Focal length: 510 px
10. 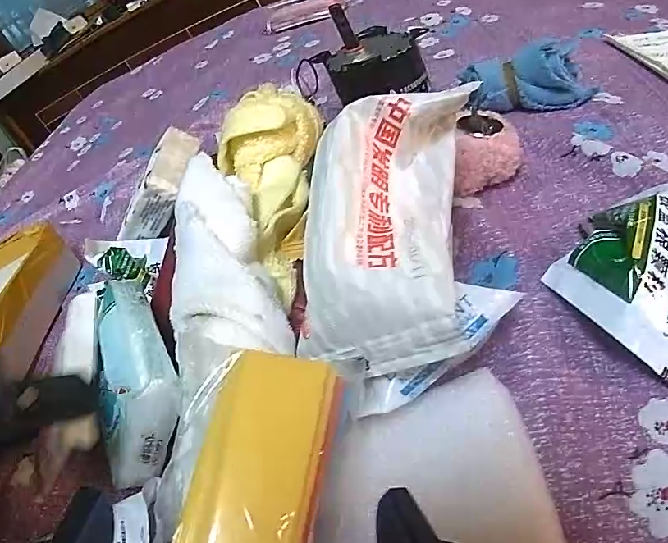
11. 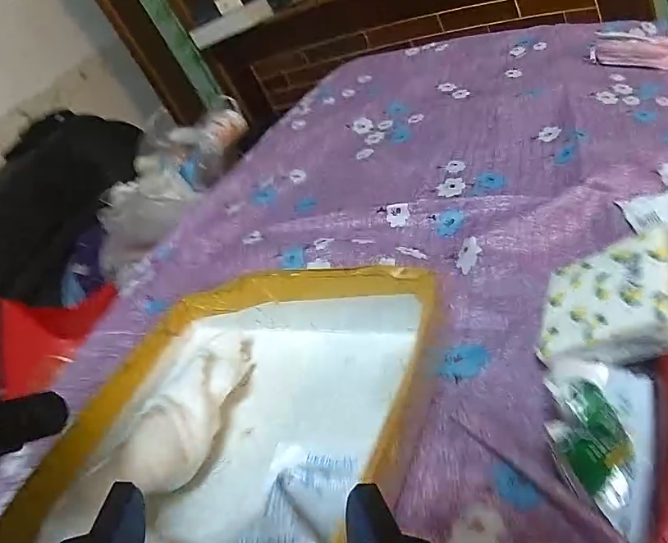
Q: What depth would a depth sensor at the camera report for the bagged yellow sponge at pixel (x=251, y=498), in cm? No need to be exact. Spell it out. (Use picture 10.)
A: eleven centimetres
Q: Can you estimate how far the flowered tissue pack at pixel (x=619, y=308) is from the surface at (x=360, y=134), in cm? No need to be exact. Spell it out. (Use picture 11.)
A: thirty-nine centimetres
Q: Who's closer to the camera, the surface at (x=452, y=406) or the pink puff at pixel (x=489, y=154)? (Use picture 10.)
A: the surface at (x=452, y=406)
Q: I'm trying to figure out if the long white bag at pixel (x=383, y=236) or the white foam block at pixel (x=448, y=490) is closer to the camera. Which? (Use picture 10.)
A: the white foam block
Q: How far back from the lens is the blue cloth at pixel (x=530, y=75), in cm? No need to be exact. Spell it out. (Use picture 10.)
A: twenty-six centimetres
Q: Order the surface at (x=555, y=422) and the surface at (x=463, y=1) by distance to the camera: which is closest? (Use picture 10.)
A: the surface at (x=555, y=422)
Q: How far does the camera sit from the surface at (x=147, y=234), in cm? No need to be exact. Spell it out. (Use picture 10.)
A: twenty-eight centimetres
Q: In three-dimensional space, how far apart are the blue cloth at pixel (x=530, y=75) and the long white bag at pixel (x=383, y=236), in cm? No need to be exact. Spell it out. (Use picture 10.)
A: eighteen centimetres
